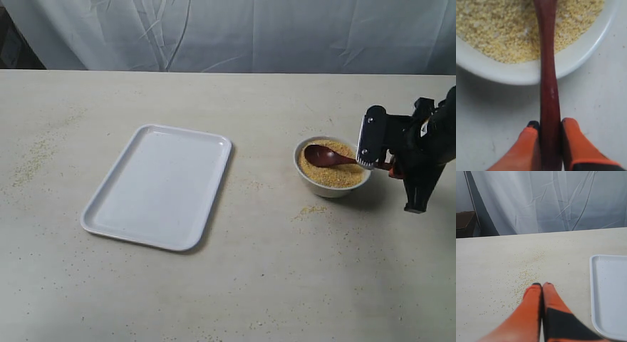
> Is the gripper to the left of the bowl near (580,53) in the image? Format: JSON
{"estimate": true}
> Along the hand's own axes, what displacement gets it to the spoon near (548,88), in millimeters? A rough figure will do. Format: JSON Use signs: + is right and down and forward.
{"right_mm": -2, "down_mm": -35, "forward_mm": -3}
> Tell me whether the hand should shift up or down, as the wrist camera sees it, to point at the bowl near (580,53). Format: JSON
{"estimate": "up"}
> what's the forward distance to the bowl near (580,53) from the fingertips along the gripper's axis
In millimeters, please. A rough figure will do. Format: JSON
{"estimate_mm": 19}
